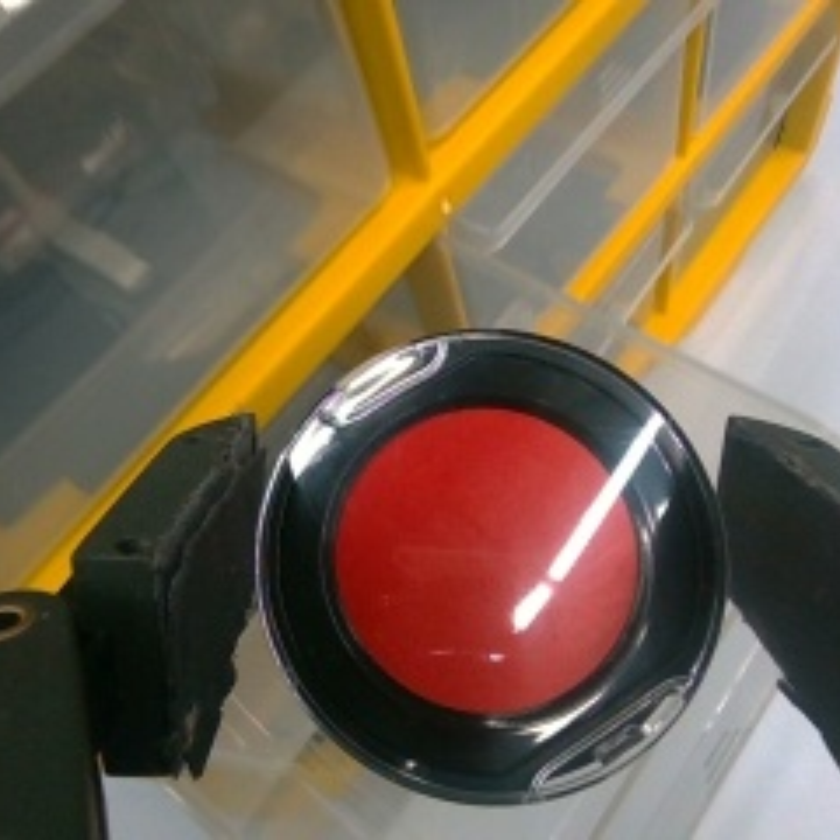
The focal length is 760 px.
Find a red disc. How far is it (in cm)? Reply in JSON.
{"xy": [488, 558], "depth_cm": 8.3}
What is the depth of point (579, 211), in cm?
23.0
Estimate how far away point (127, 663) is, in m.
0.07
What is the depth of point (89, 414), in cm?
12.5
